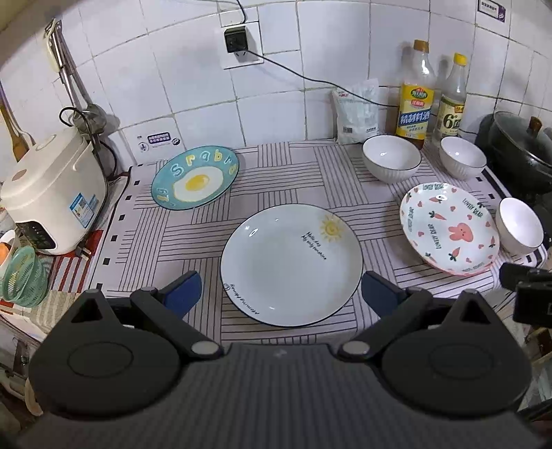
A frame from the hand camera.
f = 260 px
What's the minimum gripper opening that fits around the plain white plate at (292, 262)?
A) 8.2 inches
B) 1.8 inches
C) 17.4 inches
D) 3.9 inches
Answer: A)
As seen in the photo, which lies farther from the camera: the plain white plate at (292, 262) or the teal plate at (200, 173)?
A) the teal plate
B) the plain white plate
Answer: A)
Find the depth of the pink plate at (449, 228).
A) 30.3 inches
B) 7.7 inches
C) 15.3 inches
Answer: C)
